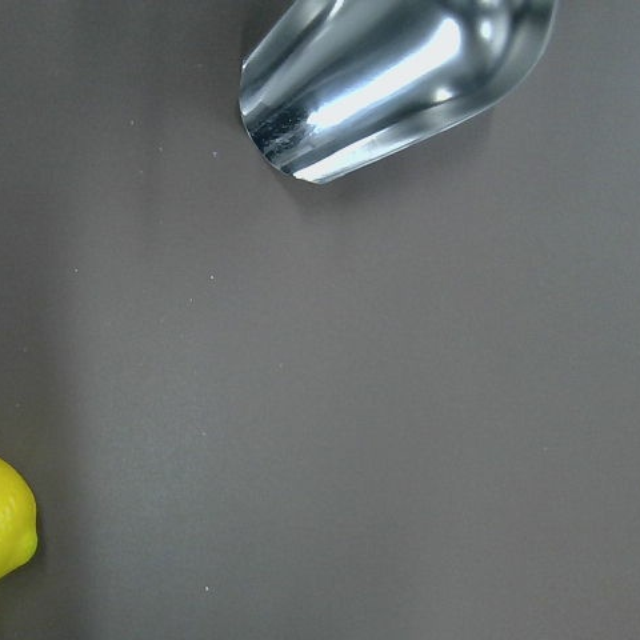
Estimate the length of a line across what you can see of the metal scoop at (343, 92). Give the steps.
Actual span ≈ 12.9 cm
Edges: (239, 92), (510, 92)
Span in pixels = 510 − 239 = 271 px
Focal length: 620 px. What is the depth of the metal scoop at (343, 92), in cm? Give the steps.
Distance = focal length × actual span / span in pixels = 620 × 12.9 / 271 = 29.5 cm
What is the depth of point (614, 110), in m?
0.329
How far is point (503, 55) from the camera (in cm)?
29.1
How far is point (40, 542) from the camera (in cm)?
34.7
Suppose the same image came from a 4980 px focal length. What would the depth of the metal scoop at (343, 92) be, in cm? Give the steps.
Distance = focal length × actual span / span in pixels = 4980 × 12.9 / 271 = 237.1 cm
